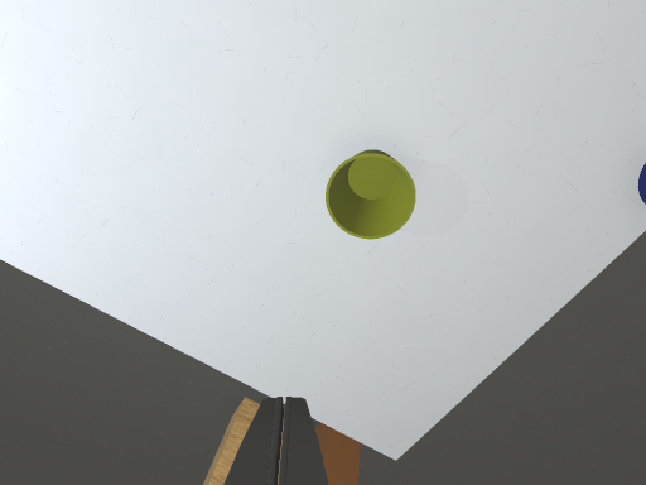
distance from camera to point 612,66? -> 36.0 cm
Which has more distance from the camera: the cup at 370,195 or point 439,466? -> point 439,466
Tell me which of point 594,89 and point 572,379 is more distant from the lens. -> point 572,379
is point 169,154 further away than 62 cm from cam
Write 1 for yes and 0 for no. -> 0
depth from camera for point 121,159 -> 47.3 cm
How far off is point 572,379 from the cup at 370,195? -> 134.3 cm
